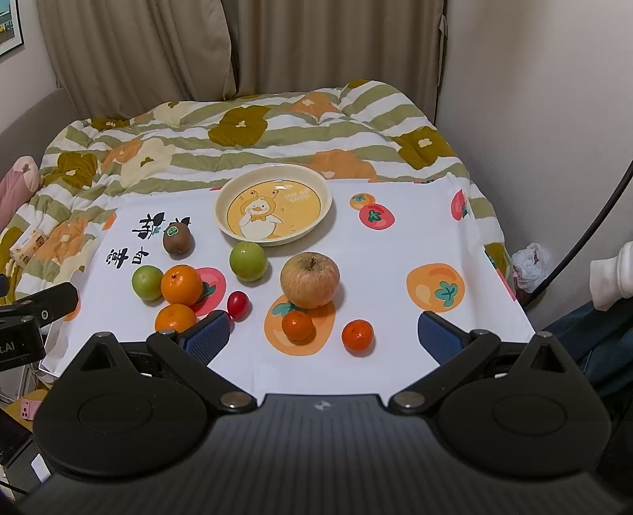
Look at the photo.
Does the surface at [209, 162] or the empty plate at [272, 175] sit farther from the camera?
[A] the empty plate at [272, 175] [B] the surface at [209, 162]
[B]
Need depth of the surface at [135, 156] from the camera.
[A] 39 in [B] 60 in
[A]
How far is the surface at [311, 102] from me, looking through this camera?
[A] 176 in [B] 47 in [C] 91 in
[B]
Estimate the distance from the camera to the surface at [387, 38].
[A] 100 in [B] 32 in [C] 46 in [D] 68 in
[C]
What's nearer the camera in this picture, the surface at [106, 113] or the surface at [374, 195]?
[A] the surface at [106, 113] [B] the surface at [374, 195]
[B]
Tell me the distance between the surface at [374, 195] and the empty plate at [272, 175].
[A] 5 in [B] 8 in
[B]
